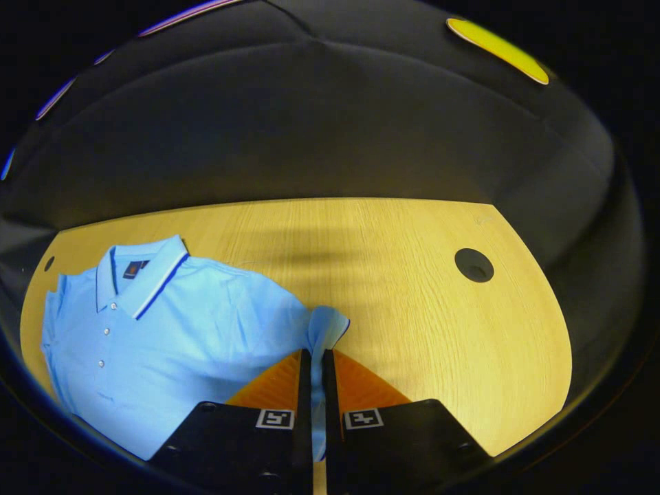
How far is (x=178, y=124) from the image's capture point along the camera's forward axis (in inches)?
6.21

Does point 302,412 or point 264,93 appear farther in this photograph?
point 264,93

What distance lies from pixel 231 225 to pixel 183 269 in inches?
3.50

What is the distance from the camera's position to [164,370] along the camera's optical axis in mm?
128

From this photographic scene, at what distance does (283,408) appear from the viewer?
2.70 inches

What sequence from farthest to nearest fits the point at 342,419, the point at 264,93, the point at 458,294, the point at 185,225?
the point at 185,225
the point at 458,294
the point at 264,93
the point at 342,419

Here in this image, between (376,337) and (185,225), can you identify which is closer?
(376,337)

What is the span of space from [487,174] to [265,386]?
0.362m

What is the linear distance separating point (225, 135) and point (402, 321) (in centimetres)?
27.4

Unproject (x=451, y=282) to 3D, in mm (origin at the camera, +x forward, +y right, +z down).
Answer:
(205, 128, 40)

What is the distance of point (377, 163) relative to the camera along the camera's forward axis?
23.8 centimetres

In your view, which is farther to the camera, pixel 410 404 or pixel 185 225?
pixel 185 225

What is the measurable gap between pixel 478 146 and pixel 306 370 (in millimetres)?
314

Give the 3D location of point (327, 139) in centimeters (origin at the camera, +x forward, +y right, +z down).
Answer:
(20.6, -0.1, -12.9)

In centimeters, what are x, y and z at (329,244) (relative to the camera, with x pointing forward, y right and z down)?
(24.1, 0.0, -0.4)

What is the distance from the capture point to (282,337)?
16.7 cm

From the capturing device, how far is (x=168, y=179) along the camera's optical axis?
8.77 inches

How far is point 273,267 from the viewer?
8.67 inches

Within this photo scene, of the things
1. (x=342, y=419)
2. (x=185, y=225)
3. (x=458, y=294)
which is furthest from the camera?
(x=185, y=225)

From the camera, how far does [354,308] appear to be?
0.189 metres

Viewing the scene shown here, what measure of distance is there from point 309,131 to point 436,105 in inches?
5.42

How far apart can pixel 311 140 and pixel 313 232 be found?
118mm

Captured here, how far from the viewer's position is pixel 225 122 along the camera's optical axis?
0.571 ft
